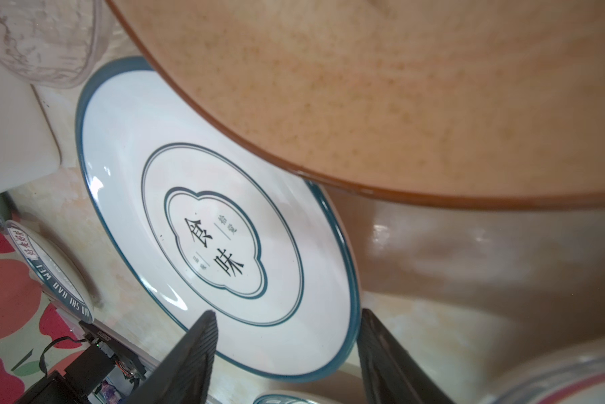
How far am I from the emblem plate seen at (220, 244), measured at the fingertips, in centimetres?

5.7 cm.

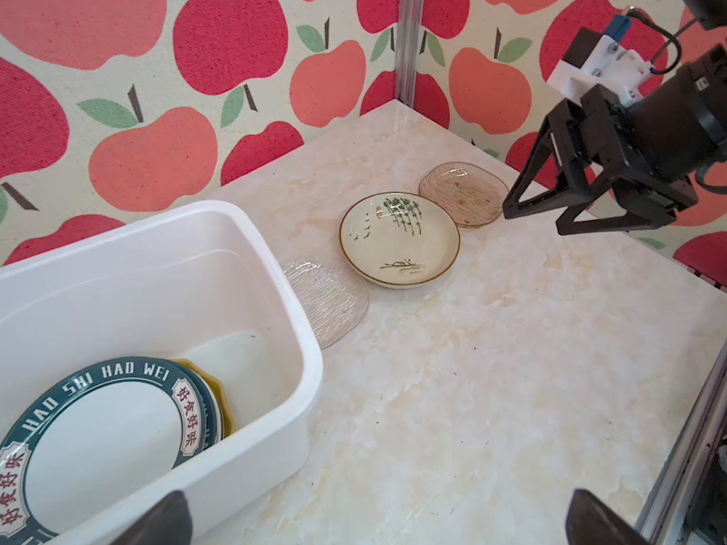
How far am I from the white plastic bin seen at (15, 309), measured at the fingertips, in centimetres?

39.4 cm.

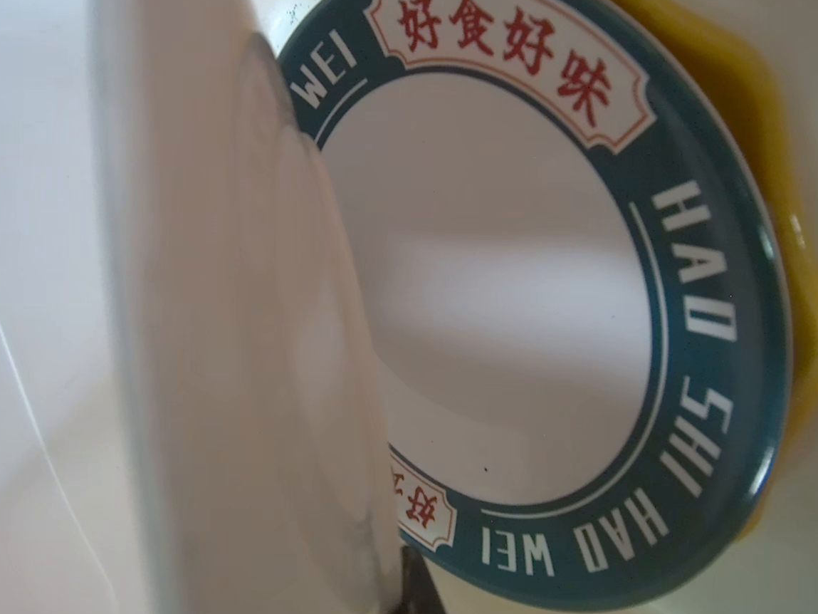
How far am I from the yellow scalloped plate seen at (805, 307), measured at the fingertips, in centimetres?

10.3 cm.

